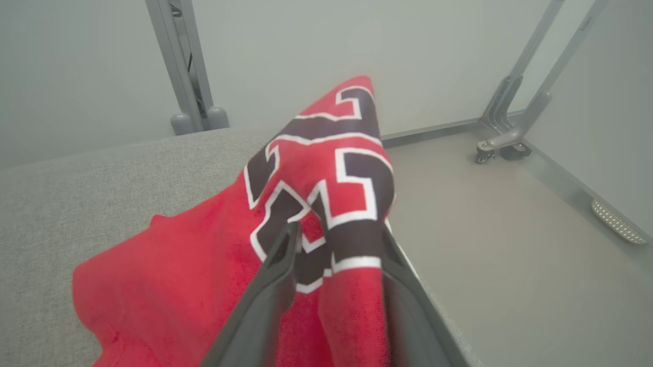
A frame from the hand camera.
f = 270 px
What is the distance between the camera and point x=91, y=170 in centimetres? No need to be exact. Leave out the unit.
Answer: 28
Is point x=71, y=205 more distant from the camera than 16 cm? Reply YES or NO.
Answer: YES.
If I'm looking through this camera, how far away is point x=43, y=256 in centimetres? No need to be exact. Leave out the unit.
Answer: 20
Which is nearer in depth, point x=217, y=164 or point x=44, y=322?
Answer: point x=44, y=322
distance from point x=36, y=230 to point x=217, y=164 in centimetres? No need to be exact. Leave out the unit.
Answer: 16
